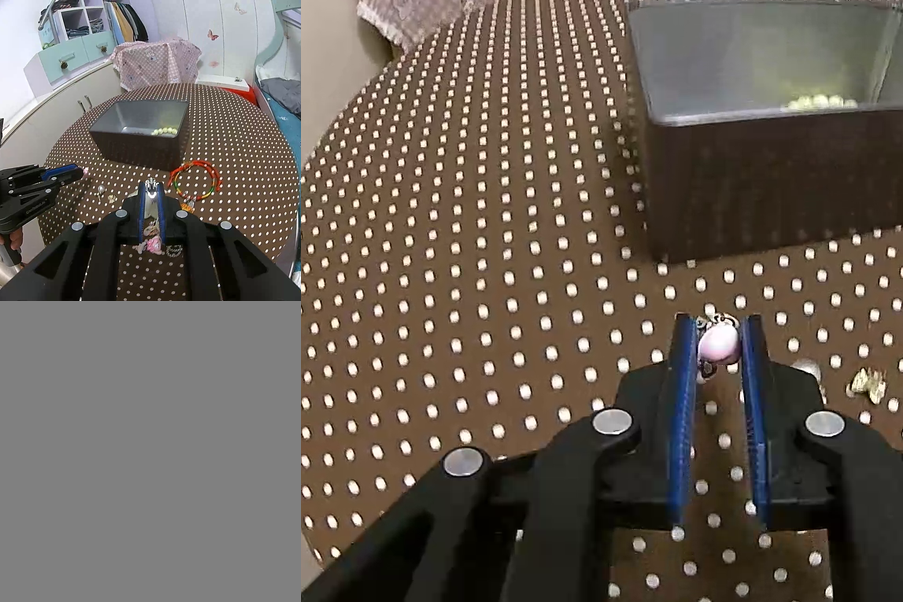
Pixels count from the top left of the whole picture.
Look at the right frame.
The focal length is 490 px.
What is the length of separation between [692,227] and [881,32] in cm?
15.1

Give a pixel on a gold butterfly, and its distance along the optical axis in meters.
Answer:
(867, 385), 0.145 meters

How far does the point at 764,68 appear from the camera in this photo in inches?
8.24

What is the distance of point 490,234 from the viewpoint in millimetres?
203

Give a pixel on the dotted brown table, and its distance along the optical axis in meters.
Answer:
[480, 236], 0.203 meters

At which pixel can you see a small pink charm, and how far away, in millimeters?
(718, 343), 121 millimeters

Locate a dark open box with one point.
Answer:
[811,173]

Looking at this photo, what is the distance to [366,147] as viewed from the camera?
0.249m

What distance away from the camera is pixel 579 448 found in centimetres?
7.9

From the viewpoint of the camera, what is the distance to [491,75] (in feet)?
0.911

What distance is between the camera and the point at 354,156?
0.805 feet

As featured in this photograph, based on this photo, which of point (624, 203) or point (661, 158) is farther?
point (624, 203)

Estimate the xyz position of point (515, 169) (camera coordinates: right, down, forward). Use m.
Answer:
(-0.043, -0.060, 0.224)

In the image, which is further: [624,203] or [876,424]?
[624,203]

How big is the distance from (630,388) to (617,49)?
255mm

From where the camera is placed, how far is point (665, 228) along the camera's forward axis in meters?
0.170

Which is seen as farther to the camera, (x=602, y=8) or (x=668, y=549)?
(x=602, y=8)

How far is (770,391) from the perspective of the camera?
8.9cm

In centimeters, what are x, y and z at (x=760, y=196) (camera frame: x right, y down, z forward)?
(5.4, -3.6, 15.9)

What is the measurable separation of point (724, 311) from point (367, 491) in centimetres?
14.4

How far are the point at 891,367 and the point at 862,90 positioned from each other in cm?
16.2
